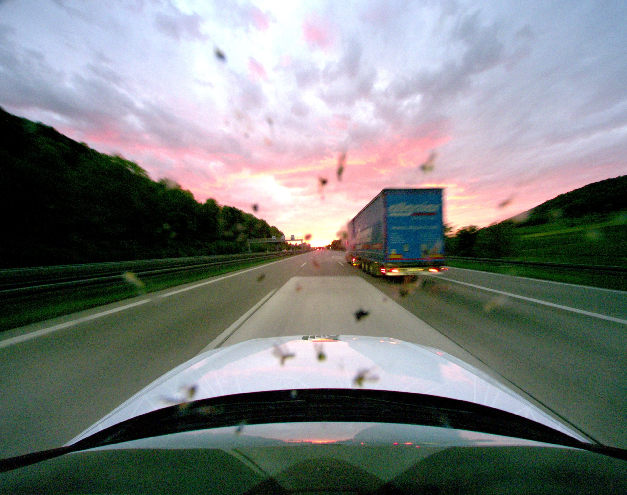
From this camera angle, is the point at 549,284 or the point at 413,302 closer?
the point at 413,302

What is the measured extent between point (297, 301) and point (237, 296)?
2.16 m

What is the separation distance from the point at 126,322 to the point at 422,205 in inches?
367

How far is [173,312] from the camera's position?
222 inches

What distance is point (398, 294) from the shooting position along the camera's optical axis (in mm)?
7369

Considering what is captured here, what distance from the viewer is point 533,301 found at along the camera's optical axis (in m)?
6.24

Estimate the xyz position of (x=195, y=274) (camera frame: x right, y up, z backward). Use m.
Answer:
(-6.75, -1.57, -12.92)

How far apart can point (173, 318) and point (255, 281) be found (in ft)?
19.0

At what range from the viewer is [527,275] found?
461 inches

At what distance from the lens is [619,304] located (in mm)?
5719

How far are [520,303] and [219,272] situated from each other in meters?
14.5

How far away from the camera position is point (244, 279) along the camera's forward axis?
1185cm

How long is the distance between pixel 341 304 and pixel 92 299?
7034mm

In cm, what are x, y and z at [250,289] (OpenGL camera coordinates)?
(-252, -161, -885)

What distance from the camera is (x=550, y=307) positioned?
553cm

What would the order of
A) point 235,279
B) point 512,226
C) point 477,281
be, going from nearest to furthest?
point 477,281
point 235,279
point 512,226

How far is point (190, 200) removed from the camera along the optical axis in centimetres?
6829

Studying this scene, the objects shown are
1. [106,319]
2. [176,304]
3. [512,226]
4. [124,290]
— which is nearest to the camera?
[106,319]

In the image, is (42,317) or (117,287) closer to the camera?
(42,317)

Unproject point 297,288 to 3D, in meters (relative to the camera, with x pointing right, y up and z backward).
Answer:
(-0.74, -1.57, -8.71)

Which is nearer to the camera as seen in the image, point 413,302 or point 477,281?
point 413,302

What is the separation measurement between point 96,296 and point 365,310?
312 inches

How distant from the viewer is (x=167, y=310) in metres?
5.81
